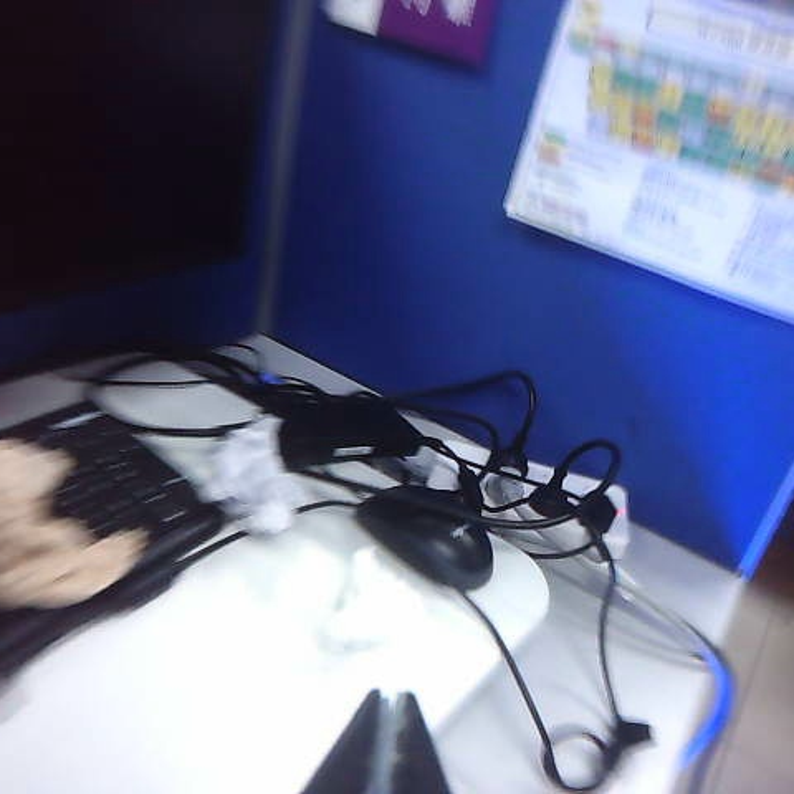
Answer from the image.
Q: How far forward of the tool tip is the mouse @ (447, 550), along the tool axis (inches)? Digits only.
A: 13.1
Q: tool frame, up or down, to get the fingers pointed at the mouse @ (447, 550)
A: down
